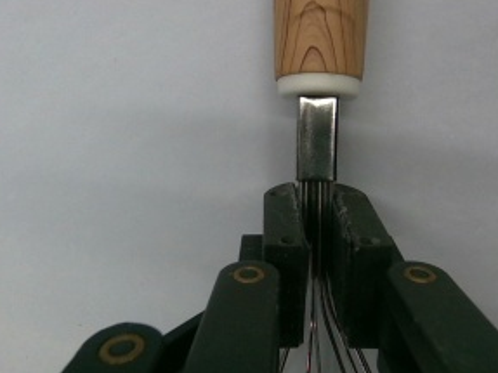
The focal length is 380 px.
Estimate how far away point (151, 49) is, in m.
0.11
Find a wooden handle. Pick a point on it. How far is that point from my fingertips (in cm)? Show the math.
Where the fingertips would meet: at (311, 224), depth ≈ 11.2 cm
Wooden handle: at (323, 33), depth ≈ 7.8 cm
Ahead = object depth - fingertip depth = 7.8 - 11.2 = -3.4 cm
Right of the fingertips ≈ 0.0 cm
Down from the fingertips ≈ -4.2 cm
Total distance = √(ahead² + right² + down²) = √((-3.4)² + 0.0² + (-4.2)²) = 5.4 cm
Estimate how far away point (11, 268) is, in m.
0.13
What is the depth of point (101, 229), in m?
0.12
